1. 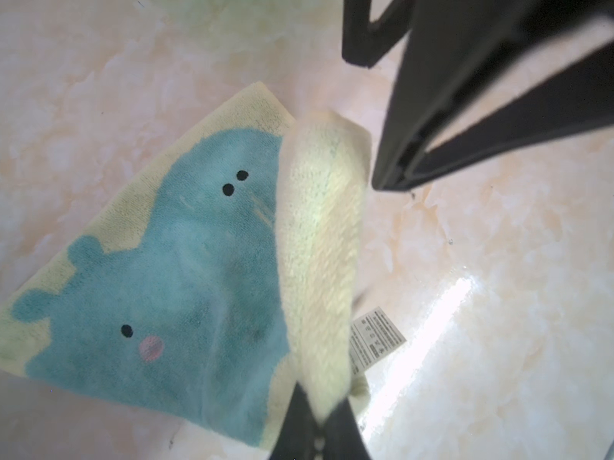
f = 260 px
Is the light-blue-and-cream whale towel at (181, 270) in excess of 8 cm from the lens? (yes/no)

yes

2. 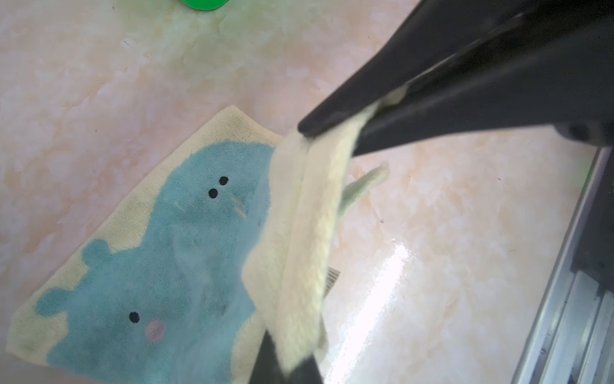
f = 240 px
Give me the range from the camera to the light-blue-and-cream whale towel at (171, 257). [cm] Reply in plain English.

Roughly 20.4 cm.

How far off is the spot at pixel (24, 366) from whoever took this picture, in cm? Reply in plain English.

I'd say 16.9 cm.

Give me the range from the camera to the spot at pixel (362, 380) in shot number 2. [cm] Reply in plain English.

21.1 cm or so.

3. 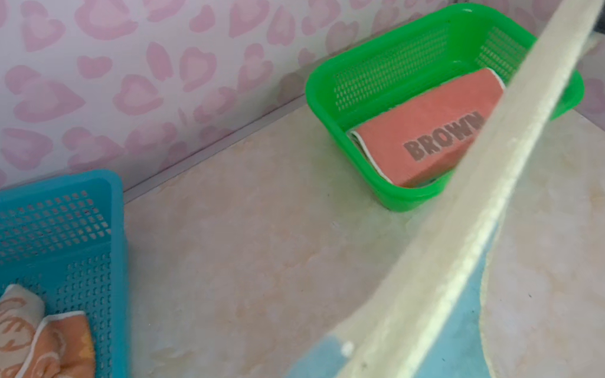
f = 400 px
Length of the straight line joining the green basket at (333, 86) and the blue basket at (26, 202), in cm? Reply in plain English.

roughly 43.2 cm

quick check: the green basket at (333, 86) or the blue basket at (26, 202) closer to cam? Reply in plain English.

Going with the blue basket.

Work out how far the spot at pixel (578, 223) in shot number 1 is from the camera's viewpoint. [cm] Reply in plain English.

Around 19.4 cm.

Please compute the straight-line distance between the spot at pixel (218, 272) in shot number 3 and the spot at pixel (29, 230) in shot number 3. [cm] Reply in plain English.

Around 24.2 cm.

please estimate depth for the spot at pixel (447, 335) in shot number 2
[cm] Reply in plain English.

Looks like 23.2 cm.

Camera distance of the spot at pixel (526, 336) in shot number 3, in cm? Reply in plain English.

Somewhere near 46.7 cm.

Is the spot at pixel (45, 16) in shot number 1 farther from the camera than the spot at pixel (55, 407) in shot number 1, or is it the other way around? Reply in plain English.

My answer is the spot at pixel (45, 16) in shot number 1.

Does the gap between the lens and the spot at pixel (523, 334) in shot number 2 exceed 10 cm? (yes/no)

yes

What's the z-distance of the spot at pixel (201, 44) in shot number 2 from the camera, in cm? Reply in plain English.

The depth is 26.0 cm.

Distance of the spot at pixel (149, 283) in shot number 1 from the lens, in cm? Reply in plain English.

Looks like 18.5 cm.

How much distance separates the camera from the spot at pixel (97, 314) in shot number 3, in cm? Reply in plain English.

About 52.7 cm from the camera.

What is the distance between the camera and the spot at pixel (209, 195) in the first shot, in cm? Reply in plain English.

Around 19.4 cm.

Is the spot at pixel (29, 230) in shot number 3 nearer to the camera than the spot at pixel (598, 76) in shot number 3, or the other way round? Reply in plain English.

The spot at pixel (29, 230) in shot number 3, I think.

